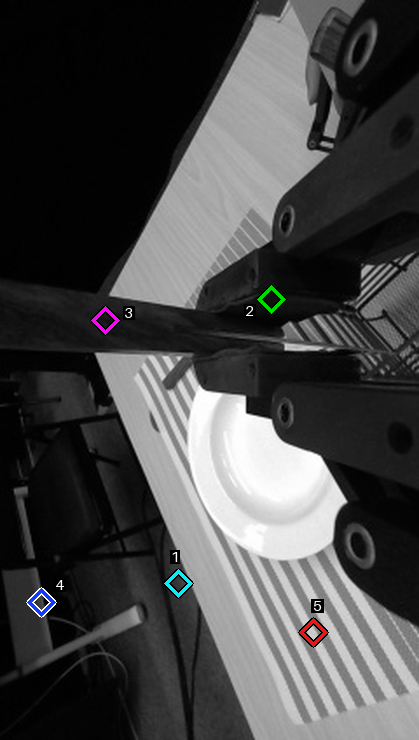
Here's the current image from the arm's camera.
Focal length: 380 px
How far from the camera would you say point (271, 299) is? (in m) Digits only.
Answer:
0.082
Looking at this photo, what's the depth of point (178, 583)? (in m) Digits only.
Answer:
1.470
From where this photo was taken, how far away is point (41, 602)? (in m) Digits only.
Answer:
1.696
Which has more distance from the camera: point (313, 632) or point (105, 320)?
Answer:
point (313, 632)
